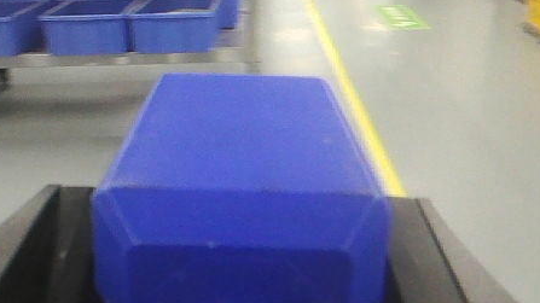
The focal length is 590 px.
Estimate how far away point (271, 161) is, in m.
0.094
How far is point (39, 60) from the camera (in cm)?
240.5
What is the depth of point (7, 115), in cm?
280.8
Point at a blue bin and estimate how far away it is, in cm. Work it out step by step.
Location: (82, 27)
Edge pixels: (44, 27), (127, 27)
Apparent size = 127 − 44 = 83 px
Real size ≈ 32.8 cm
Depth = focal length × real size ÷ apparent size = 590 × 32.8 ÷ 83 = 233.2 cm
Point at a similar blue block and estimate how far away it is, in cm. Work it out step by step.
Location: (241, 209)
Edge pixels: (94, 247), (387, 247)
Apparent size = 387 − 94 = 293 px
Real size ≈ 4.2 cm
Depth = focal length × real size ÷ apparent size = 590 × 4.2 ÷ 293 = 8.5 cm
